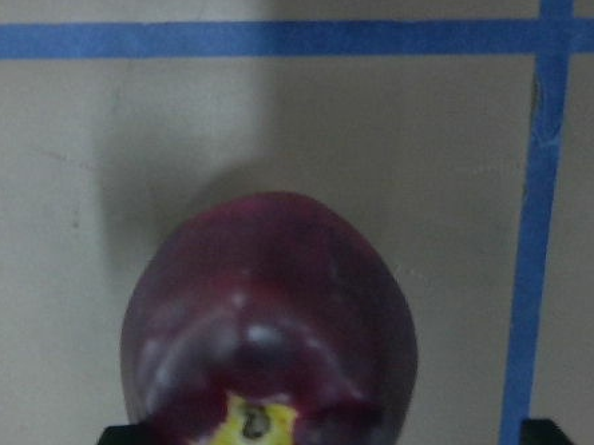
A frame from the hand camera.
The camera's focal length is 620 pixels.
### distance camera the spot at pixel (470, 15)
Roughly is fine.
7 inches

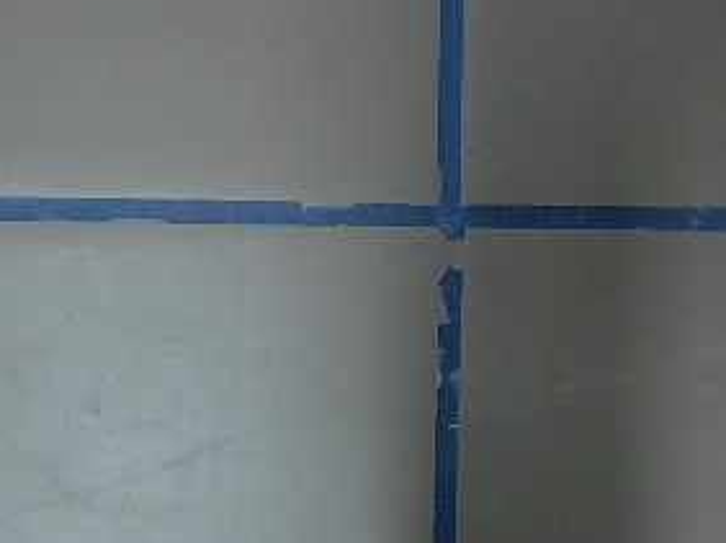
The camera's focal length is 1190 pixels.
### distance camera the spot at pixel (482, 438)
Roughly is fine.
20 inches

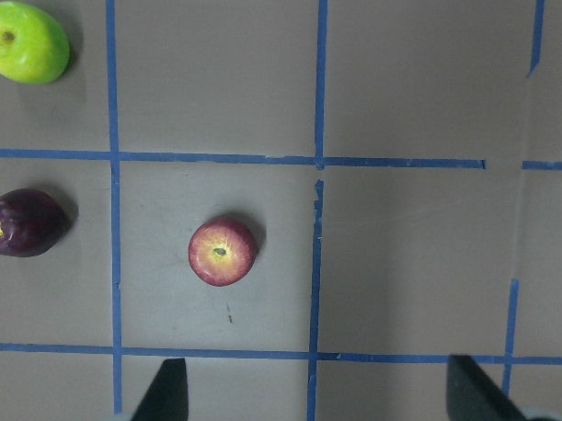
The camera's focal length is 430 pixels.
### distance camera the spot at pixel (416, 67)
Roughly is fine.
19 inches

